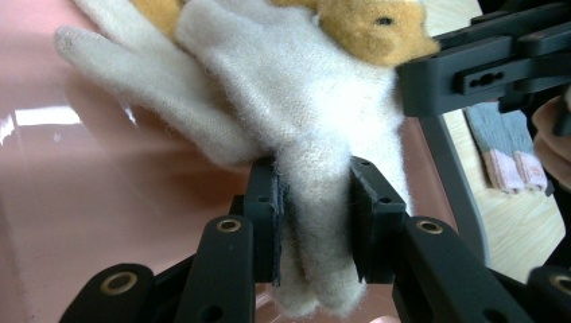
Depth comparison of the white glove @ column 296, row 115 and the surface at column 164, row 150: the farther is the surface at column 164, row 150.
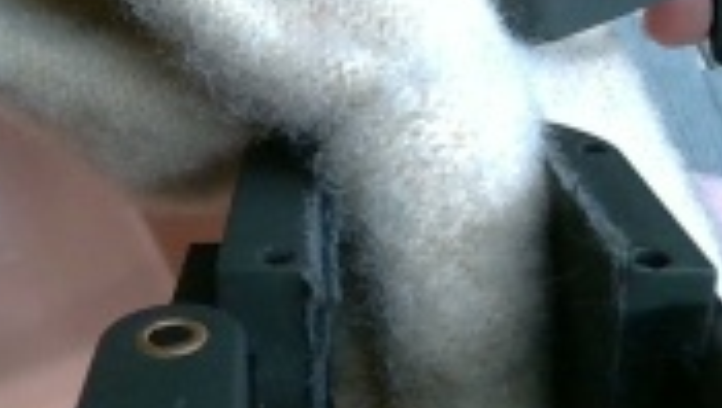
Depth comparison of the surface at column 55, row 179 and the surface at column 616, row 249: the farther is the surface at column 55, row 179.
